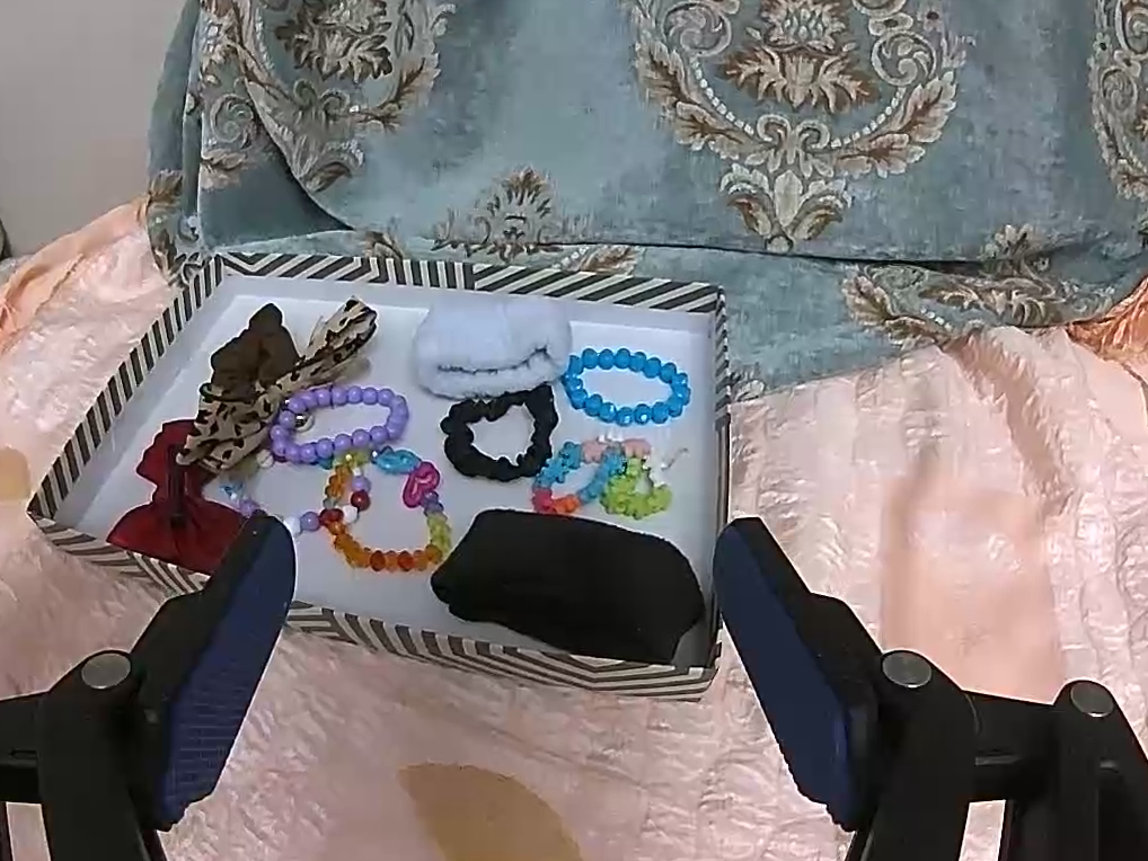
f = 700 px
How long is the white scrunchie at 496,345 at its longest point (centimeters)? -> approximately 8.2 cm
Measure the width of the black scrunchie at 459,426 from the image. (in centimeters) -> approximately 5.6 cm
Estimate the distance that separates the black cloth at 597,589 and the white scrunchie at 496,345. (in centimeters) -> approximately 14.9 cm
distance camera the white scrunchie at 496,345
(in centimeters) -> approximately 35.9 cm
